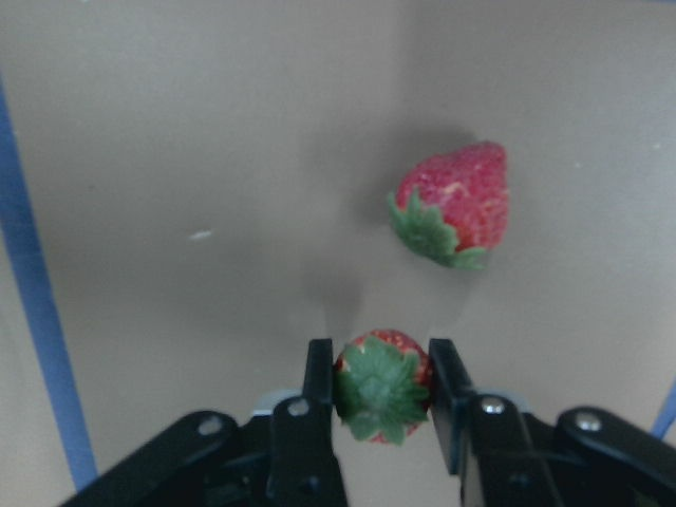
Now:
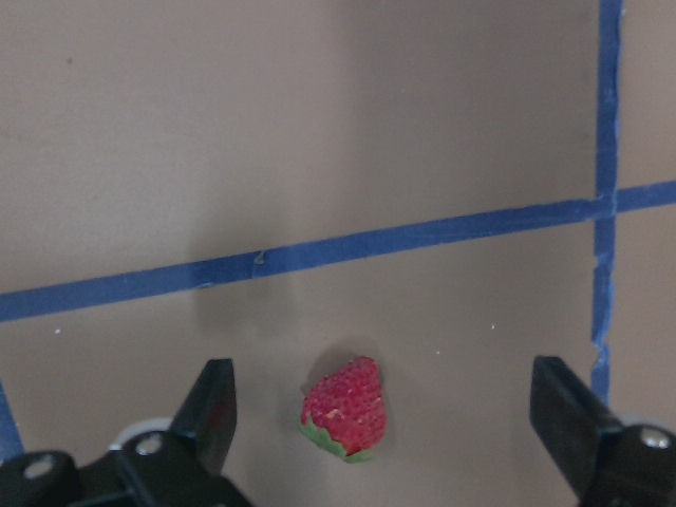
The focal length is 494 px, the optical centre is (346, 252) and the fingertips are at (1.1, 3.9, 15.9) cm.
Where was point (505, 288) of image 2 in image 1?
out of view
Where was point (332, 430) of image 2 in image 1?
[446, 209]
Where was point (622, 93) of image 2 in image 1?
out of view
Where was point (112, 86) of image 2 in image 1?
out of view
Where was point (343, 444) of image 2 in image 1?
[458, 230]
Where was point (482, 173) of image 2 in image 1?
out of view
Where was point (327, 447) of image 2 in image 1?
[431, 235]
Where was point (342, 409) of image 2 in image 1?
[466, 184]
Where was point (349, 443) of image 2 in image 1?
[464, 231]
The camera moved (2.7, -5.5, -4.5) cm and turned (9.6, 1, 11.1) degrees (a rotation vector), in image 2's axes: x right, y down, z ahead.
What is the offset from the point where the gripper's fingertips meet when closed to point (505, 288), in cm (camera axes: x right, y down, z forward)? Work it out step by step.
Match in image 1: out of view, so can't triangulate
Estimated depth ≈ 19.9 cm
Right of the camera = (x - centre x) * depth / focal length = (505 - 346) * 19.9 / 494 = 6.4 cm
Down from the camera = (y - centre y) * depth / focal length = (288 - 252) * 19.9 / 494 = 1.5 cm
From the fingertips = (right, down, depth) - fingertips = (6.4, 1.5, 19.9) - (1.1, 3.9, 15.9) = (5.3, -2.4, 4.0) cm
Between the fingers? no
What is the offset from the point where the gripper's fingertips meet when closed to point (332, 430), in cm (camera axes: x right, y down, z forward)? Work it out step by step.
Match in image 1: (446, 209)
Lens distortion: small
Corrected for the turn = (446, 209) rotated by (-9.6, -1, -11.1) degrees = (435, 274)
Shift in y = 274 - 430 = -156 px
Pixels from centre = 274 - 252 = 22 px
Depth = (focal length * move down - pixels from centre * move ahead) / shift = (494 * (-5.5) - 22 * (-4.5)) / (-156) = (-2717 - (-99)) / (-156) = -2618 / (-156) = 16.8 cm
Right of the camera = (x - centre x) * depth / focal length = (332 - 346) * 16.8 / 494 = -0.5 cm
Down from the camera = (y - centre y) * depth / focal length = (430 - 252) * 16.8 / 494 = 6.1 cm
From the fingertips = (right, down, depth) - fingertips = (-0.5, 6.1, 16.8) - (1.1, 3.9, 15.9) = (-1.6, 2.2, 0.9) cm
Between the fingers? no
